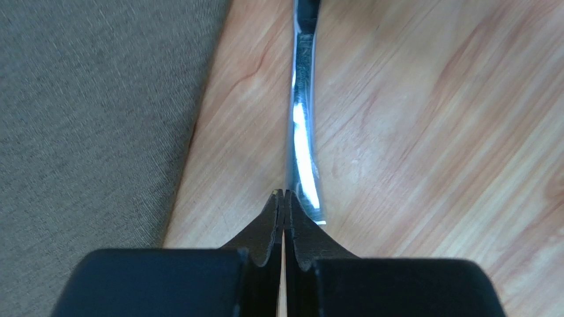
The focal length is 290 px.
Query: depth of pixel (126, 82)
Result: Around 16.2 cm.
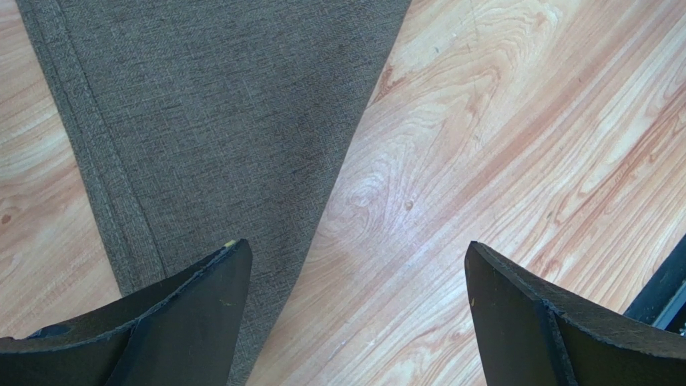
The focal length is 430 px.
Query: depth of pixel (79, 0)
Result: Around 20.6 cm.
